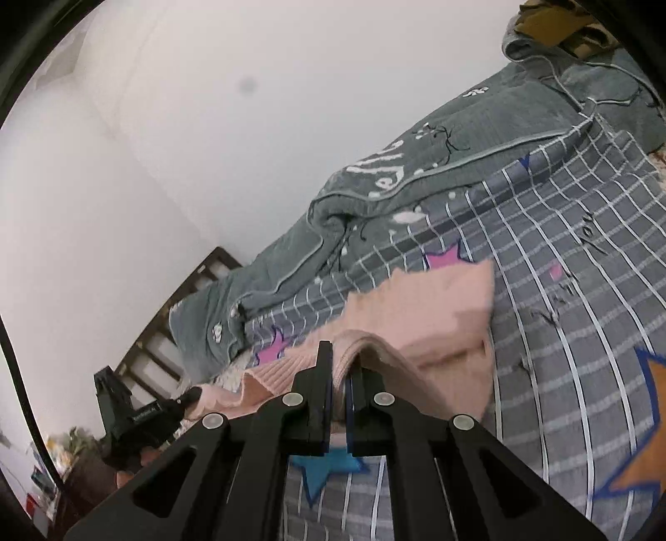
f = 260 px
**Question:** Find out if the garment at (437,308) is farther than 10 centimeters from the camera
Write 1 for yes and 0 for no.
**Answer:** 1

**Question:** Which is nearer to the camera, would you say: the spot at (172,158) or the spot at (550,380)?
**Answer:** The spot at (550,380), I think.

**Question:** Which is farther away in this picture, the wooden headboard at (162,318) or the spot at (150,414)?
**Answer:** Probably the wooden headboard at (162,318).

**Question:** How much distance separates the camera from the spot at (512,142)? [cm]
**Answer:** That's 31.9 centimeters.

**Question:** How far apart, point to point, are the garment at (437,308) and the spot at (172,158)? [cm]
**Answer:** Approximately 134.2 centimeters.

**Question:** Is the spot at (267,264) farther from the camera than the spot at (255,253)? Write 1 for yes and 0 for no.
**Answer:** 0

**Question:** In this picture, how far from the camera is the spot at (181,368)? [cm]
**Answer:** The camera is 95.2 centimeters from the spot at (181,368).

